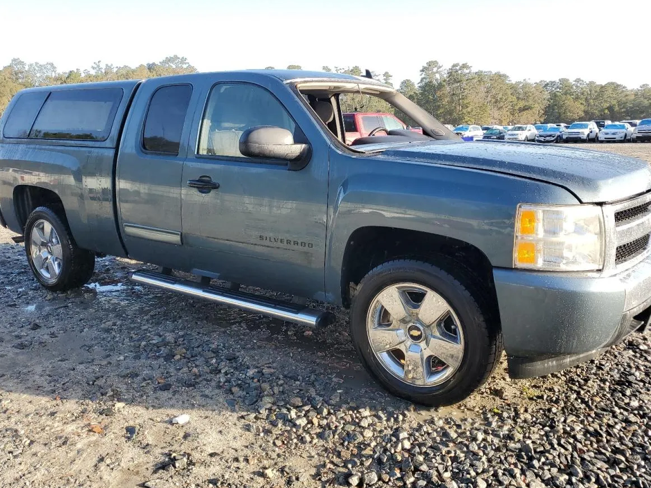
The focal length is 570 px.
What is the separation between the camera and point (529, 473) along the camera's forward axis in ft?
8.69

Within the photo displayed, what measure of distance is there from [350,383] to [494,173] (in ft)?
5.17

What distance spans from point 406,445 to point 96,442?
1.59m

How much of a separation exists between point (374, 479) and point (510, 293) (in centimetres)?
110

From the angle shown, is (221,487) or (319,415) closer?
(221,487)

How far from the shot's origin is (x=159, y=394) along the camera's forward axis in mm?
3477

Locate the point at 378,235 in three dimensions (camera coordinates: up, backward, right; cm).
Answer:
(5, -351, 32)

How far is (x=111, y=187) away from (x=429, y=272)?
2.86 m

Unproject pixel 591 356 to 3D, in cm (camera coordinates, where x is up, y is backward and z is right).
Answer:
(-59, -300, 139)

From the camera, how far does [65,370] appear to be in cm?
381

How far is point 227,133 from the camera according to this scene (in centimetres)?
400

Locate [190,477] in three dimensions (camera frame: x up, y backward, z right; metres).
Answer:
(-1.08, -2.65, -0.62)

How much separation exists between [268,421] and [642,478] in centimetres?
184

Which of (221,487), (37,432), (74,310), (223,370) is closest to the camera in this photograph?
(221,487)

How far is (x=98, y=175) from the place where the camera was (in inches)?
187

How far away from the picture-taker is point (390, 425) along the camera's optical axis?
10.2 feet

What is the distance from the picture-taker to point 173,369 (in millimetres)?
3832

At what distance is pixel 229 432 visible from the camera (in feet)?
10.0

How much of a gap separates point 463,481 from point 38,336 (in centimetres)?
341

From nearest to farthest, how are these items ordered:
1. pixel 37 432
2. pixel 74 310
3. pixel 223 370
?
pixel 37 432 → pixel 223 370 → pixel 74 310

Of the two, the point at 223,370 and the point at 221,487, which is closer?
the point at 221,487

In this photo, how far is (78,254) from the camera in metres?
5.30

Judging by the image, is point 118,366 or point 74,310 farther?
point 74,310
